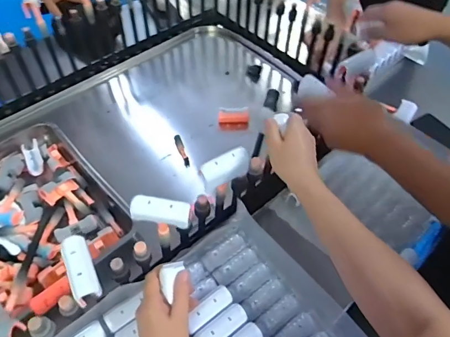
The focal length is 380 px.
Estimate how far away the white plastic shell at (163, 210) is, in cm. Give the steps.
Endpoints: (129, 205), (189, 216)
Physical span ≈ 7.9 cm
Span in pixels = √((189 − 129)² + (216 − 205)²) = 61 px
Distance from the camera = focal length × physical span / span in pixels = 380 × 7.9 / 61 = 49.2 cm
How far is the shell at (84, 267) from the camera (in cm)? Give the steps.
Endpoints: (64, 238), (86, 305)
Physical span ≈ 8.0 cm
Span in pixels = √((86 − 64)² + (305 − 238)²) = 71 px
Distance from the camera = focal length × physical span / span in pixels = 380 × 8.0 / 71 = 42.8 cm
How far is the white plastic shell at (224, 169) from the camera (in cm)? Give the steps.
Endpoints: (203, 180), (249, 156)
Physical span ≈ 7.4 cm
Span in pixels = √((249 − 203)² + (180 − 156)²) = 52 px
Distance from the camera = focal length × physical span / span in pixels = 380 × 7.4 / 52 = 54.1 cm
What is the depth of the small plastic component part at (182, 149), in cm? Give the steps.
Endpoints: (175, 135), (188, 167)
Physical span ≈ 8.0 cm
Span in pixels = √((188 − 175)² + (167 − 135)²) = 35 px
Distance from the camera = focal length × physical span / span in pixels = 380 × 8.0 / 35 = 86.9 cm
